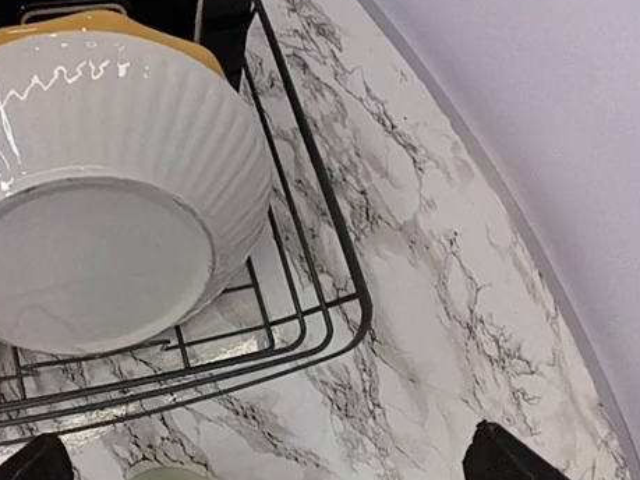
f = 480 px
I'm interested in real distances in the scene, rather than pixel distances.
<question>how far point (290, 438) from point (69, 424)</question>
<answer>14.8 cm.</answer>
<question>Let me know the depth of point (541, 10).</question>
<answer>36.1 cm.</answer>
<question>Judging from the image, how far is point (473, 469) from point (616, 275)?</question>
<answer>39.4 cm.</answer>
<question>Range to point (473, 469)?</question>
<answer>9.8 cm.</answer>
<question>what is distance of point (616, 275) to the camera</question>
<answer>40.2 cm.</answer>
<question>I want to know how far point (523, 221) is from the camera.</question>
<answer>45.4 cm.</answer>
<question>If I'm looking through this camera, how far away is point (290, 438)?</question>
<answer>30.9 cm.</answer>
